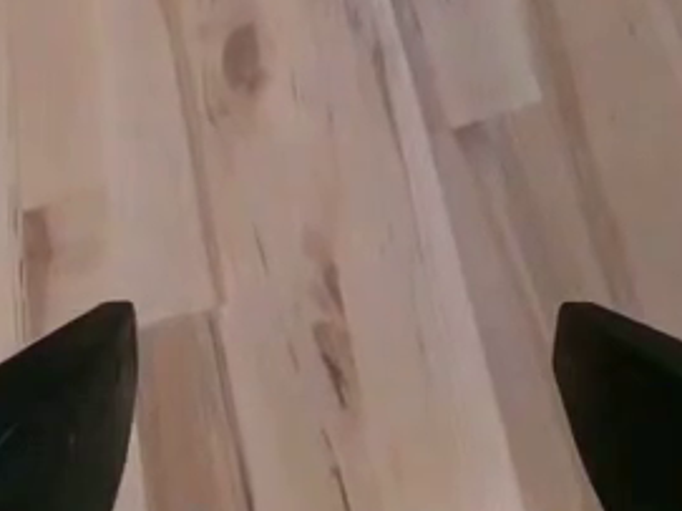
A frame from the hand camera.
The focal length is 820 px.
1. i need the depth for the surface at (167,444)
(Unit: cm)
31.1 cm
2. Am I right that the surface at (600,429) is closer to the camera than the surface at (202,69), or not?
Yes
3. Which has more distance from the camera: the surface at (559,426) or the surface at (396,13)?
The surface at (396,13)
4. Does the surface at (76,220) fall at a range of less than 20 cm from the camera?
No
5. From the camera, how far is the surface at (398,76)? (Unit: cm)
32.0 cm
